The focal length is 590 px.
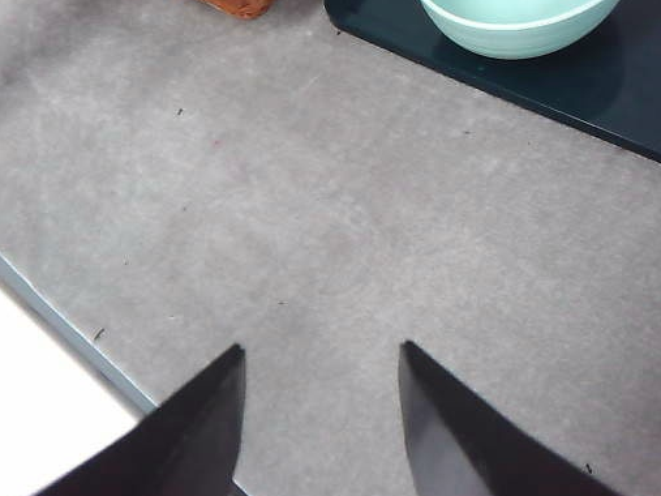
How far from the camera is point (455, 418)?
0.090 m

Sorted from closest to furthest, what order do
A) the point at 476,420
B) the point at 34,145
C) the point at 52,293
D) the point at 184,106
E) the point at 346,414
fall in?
the point at 476,420
the point at 346,414
the point at 52,293
the point at 184,106
the point at 34,145

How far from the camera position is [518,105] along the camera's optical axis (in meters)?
0.333

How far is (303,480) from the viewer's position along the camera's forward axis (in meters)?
0.296

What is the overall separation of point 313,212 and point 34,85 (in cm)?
27.4

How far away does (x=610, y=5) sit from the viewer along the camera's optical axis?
290 millimetres

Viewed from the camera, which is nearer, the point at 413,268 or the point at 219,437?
the point at 219,437

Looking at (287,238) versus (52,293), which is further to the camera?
(52,293)

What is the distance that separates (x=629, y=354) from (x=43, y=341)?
0.330 metres

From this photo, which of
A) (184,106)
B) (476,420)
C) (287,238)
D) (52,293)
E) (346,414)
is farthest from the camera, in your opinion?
(184,106)

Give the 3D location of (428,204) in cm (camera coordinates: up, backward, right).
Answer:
(2.4, -32.8, 5.5)

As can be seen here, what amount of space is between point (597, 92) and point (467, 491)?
0.293 meters

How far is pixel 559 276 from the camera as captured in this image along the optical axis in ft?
0.968

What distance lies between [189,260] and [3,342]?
135mm

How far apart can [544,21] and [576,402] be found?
0.587 feet

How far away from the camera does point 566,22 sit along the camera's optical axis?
28.3cm

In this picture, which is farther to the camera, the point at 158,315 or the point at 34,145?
the point at 34,145

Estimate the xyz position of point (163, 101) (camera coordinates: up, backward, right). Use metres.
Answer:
(0.105, -0.415, -0.119)

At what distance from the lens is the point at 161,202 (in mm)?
383

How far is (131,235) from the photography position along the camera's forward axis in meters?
0.380

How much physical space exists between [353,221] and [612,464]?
0.559 ft

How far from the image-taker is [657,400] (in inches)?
10.42

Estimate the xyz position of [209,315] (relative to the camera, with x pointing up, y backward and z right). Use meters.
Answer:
(-0.039, -0.343, -0.071)
